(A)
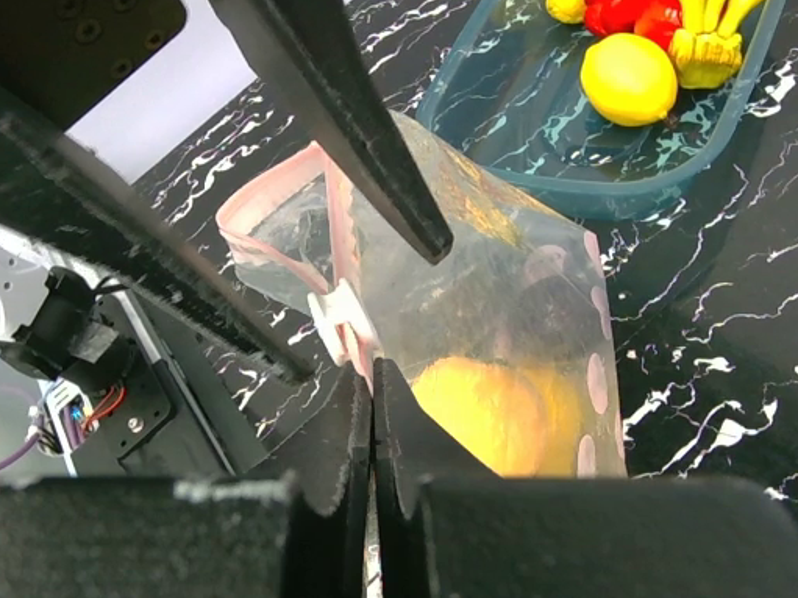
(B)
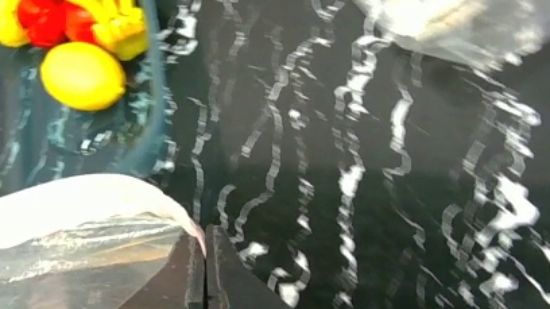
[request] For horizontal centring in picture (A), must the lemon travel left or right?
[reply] left
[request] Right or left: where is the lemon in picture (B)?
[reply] left
